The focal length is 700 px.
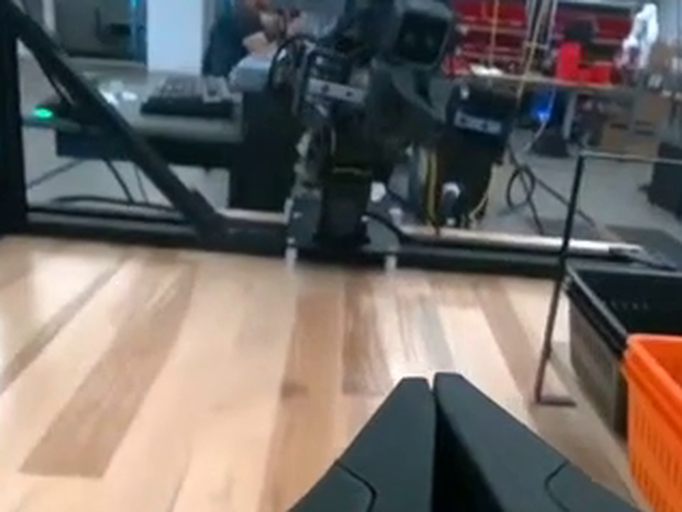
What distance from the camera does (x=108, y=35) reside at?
155.73 inches

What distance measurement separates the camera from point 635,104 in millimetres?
4108

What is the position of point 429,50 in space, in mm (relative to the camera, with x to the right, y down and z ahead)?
(76, -174, 594)

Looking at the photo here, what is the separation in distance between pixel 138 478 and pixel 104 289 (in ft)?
0.936

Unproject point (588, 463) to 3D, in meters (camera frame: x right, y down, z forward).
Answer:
(0.154, 0.129, 0.420)

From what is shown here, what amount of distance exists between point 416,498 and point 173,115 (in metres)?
1.292

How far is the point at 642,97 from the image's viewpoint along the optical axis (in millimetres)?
4094

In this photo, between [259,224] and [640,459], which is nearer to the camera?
[640,459]

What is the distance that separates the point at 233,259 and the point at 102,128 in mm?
214

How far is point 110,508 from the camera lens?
0.354 m

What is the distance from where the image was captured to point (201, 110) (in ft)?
4.261

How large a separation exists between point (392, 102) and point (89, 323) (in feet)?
0.990

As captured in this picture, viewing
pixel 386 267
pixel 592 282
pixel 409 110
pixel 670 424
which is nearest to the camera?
pixel 670 424

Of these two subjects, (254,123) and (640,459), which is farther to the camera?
(254,123)

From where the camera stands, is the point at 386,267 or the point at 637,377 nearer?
the point at 637,377

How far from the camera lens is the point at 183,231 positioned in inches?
30.25

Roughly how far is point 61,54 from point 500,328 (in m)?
0.534

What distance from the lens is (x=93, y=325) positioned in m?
0.554

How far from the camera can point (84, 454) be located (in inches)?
15.53

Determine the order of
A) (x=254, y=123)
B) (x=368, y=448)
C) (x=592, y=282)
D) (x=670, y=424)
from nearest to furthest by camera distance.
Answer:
(x=368, y=448)
(x=670, y=424)
(x=592, y=282)
(x=254, y=123)

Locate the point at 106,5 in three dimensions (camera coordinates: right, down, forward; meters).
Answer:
(-1.291, -1.382, 3.913)

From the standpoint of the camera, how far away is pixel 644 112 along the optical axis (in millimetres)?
4126

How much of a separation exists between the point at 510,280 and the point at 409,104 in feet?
0.840
